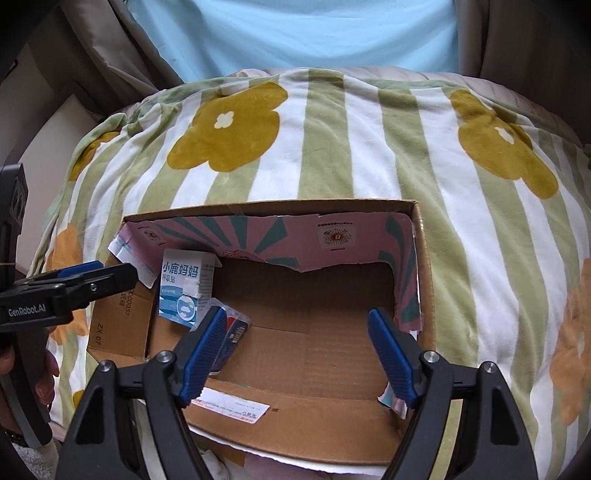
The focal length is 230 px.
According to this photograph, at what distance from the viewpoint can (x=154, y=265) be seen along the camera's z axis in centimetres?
24.0

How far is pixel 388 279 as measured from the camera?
19.6cm

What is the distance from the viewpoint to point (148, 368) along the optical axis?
0.06 m

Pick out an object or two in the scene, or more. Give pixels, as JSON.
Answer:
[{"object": "open cardboard box", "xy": [420, 266]}, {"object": "clear plastic case", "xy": [231, 331]}]

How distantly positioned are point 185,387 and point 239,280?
0.17 meters

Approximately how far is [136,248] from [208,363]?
0.20 meters

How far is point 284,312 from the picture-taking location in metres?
0.21

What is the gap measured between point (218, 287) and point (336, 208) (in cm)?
15.4

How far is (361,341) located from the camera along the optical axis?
18.5cm

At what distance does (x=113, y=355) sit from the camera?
0.17 meters

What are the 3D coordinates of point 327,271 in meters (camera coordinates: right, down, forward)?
(0.038, 0.024, 0.214)

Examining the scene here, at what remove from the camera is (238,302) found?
0.23 meters

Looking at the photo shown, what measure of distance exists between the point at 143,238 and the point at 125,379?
7.46 inches

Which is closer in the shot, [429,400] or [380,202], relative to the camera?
[429,400]

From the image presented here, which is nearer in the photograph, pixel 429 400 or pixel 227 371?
pixel 429 400

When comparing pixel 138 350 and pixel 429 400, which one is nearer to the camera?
pixel 429 400

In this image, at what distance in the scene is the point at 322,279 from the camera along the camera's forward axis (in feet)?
0.70

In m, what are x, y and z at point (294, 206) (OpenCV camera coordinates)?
(0.005, -0.027, 0.151)
